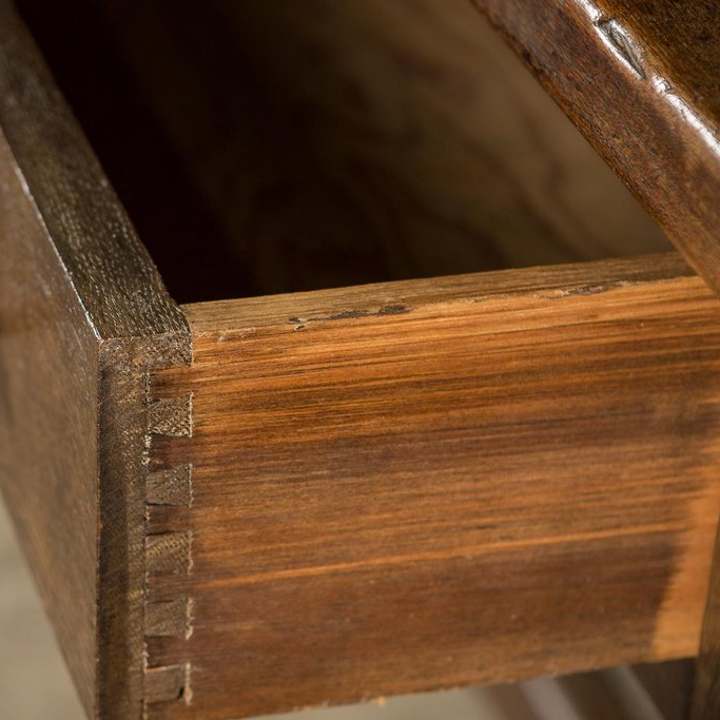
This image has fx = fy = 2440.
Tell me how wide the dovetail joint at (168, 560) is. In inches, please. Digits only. 0.4
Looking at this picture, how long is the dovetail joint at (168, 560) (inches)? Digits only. 3.1
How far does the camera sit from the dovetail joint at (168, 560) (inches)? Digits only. 24.2
